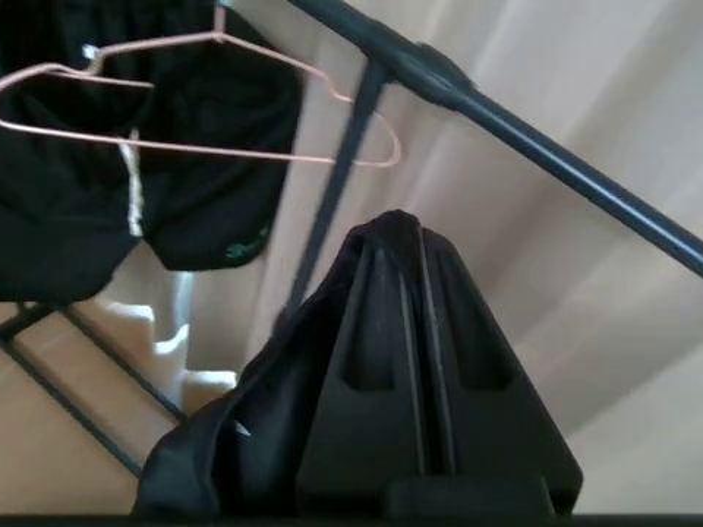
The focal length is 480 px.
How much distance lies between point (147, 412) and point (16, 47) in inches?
40.50

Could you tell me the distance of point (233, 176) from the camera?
74.3cm

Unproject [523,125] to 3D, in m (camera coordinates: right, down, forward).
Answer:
(0.118, -0.094, 0.318)

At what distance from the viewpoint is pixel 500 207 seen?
66.9cm

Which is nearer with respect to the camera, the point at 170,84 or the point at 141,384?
the point at 170,84

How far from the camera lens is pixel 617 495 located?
713mm

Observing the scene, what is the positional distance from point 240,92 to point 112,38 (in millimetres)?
161

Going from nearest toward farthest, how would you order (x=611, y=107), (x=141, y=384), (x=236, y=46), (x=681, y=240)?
(x=681, y=240) → (x=611, y=107) → (x=236, y=46) → (x=141, y=384)

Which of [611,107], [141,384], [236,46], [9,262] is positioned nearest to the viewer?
[611,107]

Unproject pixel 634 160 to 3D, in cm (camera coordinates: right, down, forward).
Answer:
(30.4, -11.0, 49.2)

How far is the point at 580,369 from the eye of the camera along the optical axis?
2.121ft

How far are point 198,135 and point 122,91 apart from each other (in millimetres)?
105

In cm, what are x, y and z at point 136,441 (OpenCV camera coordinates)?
(-55.8, 46.6, 125.7)

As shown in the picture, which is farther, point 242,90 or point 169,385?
point 169,385

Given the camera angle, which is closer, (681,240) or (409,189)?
(681,240)

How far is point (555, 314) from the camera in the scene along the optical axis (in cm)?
62.0

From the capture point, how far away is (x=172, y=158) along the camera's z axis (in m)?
0.698

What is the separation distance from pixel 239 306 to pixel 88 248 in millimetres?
457

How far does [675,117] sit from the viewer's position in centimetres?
45.3

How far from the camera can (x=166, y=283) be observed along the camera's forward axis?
1.276 m

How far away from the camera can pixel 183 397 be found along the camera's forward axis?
1.363 m

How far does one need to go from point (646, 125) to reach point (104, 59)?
0.628 m

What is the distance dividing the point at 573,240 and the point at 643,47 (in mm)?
221
